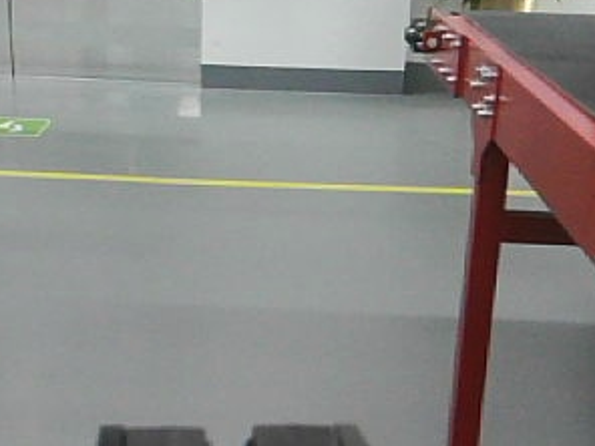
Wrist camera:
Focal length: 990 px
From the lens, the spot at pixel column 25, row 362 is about 2.05 meters away.
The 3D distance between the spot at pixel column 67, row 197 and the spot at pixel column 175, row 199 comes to 0.34 meters.
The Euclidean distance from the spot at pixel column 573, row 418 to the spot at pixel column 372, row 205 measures 1.29 meters.
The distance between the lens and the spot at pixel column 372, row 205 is 3.16 meters.
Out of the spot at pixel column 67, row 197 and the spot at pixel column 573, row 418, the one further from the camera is the spot at pixel column 67, row 197.
